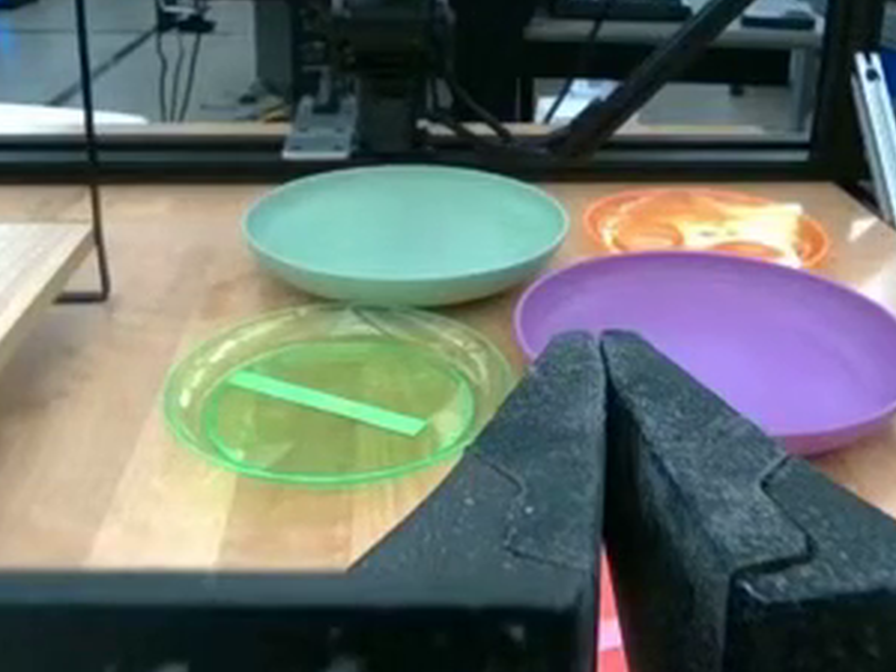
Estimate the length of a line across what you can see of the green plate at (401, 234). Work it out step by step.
Physical size ≈ 18.9 cm
Opposite edges: (246, 235), (562, 235)
Size in the image = 562 - 246 = 316 px
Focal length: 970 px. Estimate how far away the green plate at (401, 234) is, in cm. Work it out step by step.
Distance = focal length * physical size / size in the image = 970 * 18.9 / 316 = 58.0 cm
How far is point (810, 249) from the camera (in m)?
0.63
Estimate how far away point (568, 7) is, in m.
1.06
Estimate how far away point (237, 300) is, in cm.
54.5
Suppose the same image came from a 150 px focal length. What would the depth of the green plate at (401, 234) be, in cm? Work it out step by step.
Distance = focal length * physical size / size in the image = 150 * 18.9 / 316 = 9.0 cm
